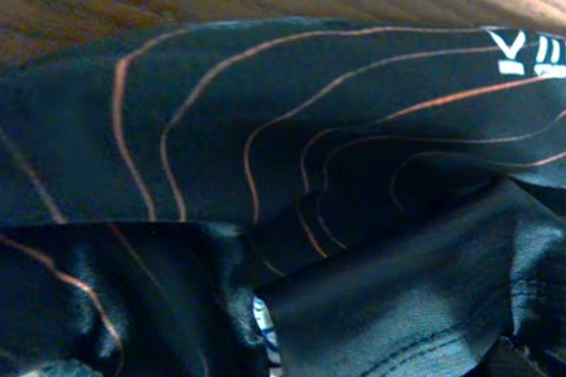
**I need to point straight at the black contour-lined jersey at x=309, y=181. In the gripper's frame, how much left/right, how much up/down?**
0.5 centimetres to the left / 4.0 centimetres up

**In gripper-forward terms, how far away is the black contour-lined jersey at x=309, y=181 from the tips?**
1.4 centimetres

